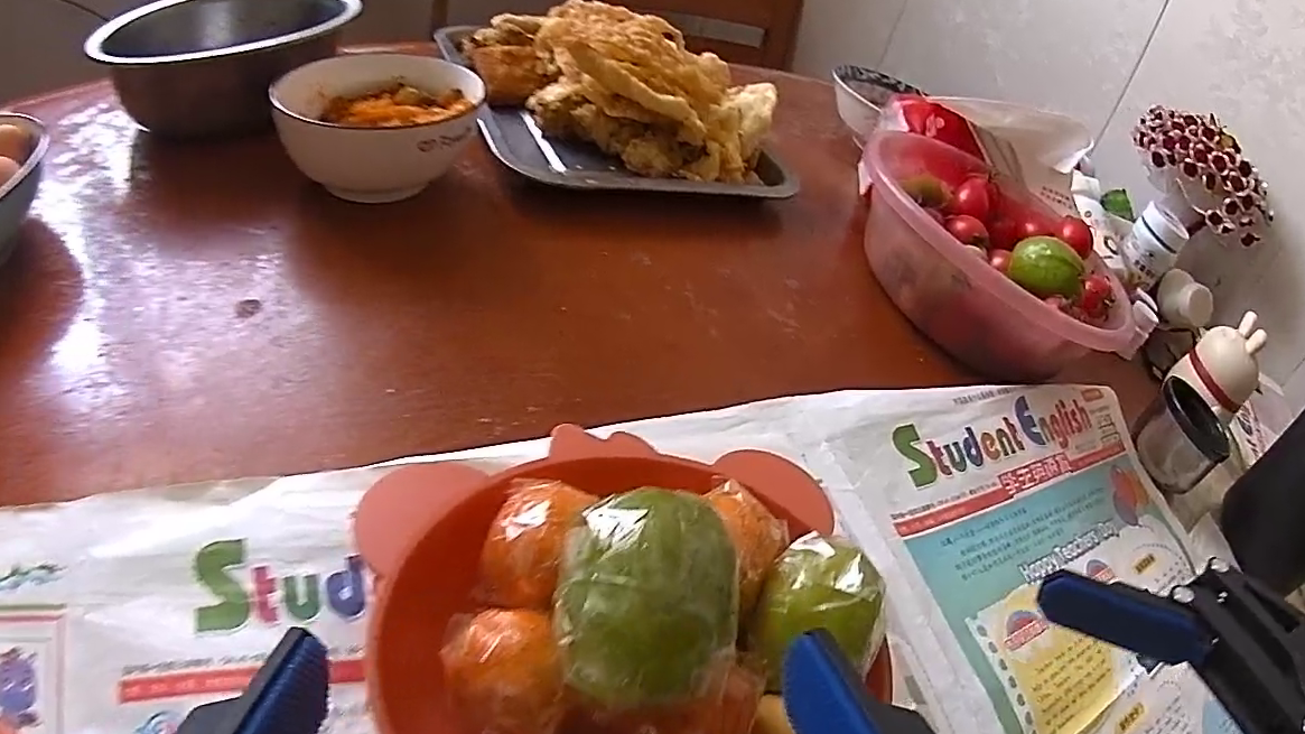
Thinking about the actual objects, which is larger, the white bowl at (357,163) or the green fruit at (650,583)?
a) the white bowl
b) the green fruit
a)

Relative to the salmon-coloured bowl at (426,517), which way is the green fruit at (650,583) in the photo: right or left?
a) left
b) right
b)

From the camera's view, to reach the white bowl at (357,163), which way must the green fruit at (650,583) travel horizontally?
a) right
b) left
b)

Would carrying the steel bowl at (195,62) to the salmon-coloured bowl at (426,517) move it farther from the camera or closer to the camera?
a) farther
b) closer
b)

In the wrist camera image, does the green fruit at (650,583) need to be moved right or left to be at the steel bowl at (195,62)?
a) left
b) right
a)

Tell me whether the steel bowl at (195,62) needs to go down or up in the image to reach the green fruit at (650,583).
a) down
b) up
a)

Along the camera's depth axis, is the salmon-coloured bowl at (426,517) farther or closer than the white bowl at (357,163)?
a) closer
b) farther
a)

